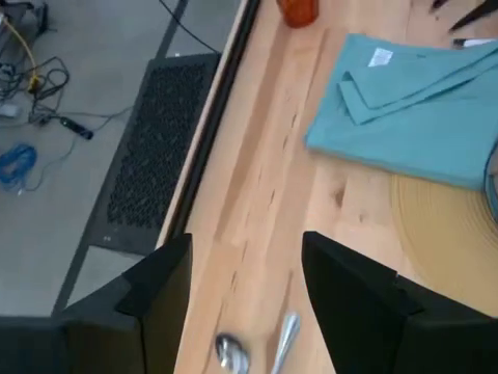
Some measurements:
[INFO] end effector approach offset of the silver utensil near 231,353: 24 centimetres
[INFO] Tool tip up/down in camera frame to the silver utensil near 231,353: down
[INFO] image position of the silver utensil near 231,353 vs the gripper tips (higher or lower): lower
